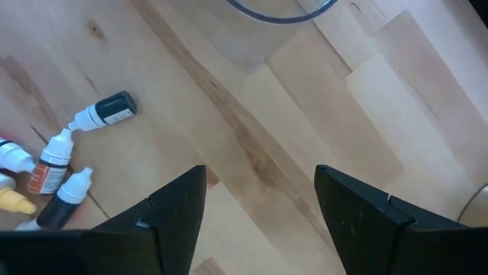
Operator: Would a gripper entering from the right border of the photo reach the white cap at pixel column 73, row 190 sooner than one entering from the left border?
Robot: no
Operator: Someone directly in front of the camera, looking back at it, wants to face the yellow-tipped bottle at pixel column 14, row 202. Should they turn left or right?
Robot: right
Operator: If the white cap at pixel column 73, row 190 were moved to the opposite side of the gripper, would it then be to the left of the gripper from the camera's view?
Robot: no
